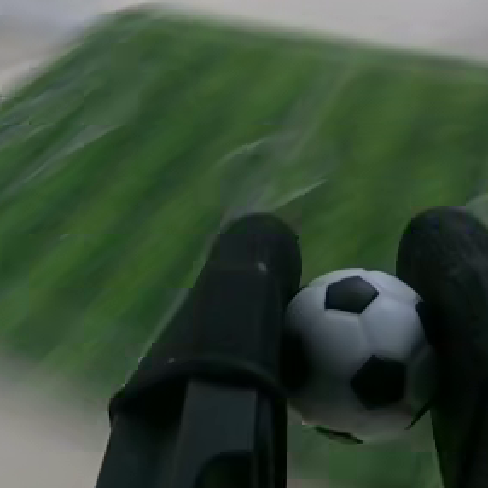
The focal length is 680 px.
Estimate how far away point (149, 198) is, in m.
0.229
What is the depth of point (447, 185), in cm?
22.8
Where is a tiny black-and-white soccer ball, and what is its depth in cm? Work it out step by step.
Position in the image: (357, 352)
Edges: (360, 270), (360, 441)
Span in pixels = 441 − 270 = 171 px
Actual span ≈ 2.1 cm
Depth = focal length × actual span / span in pixels = 680 × 2.1 / 171 = 8.4 cm
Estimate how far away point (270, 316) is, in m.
0.072
